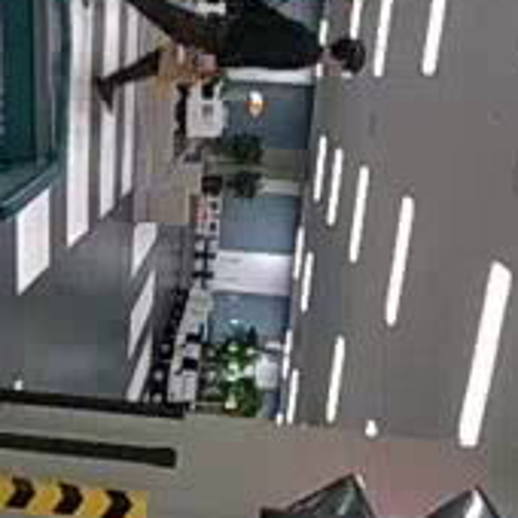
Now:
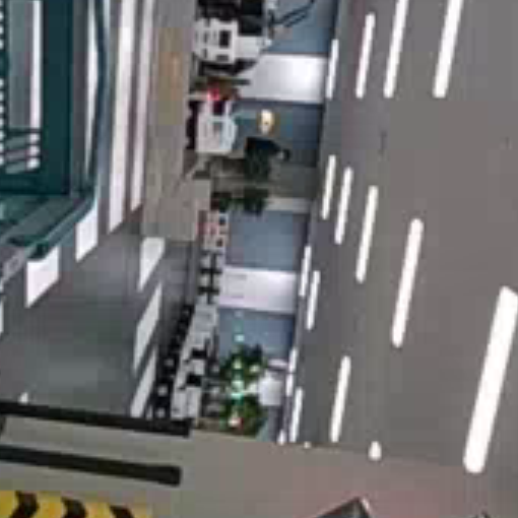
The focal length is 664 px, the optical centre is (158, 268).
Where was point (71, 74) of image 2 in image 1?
[34, 39]
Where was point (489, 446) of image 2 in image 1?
[483, 421]
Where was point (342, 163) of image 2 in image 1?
[333, 144]
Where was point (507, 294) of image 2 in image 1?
[498, 269]
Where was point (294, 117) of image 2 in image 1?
[283, 99]
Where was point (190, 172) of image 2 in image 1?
[181, 156]
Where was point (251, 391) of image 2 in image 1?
[247, 374]
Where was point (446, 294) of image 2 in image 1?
[438, 271]
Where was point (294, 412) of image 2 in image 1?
[290, 394]
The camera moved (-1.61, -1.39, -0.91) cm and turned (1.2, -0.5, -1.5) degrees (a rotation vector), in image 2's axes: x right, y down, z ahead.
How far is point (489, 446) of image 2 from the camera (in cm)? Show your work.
Same point in image 1: (483, 421)
Lens distortion: small
Without the rotation = (483, 421) rotated by (-1.2, 0.5, 1.5) degrees = (488, 445)
Shift in x = 488 - 489 = -1 px, too small to triangulate
Estimated depth ≈ 405.9 cm
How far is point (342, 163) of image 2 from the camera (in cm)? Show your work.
Same point in image 1: (333, 144)
Lens distortion: small
Without the rotation = (333, 144) rotated by (-1.2, 0.5, 1.5) degrees = (342, 163)
Shift in x = 342 - 342 = 0 px, too small to triangulate
Estimated depth ≈ 1090.1 cm
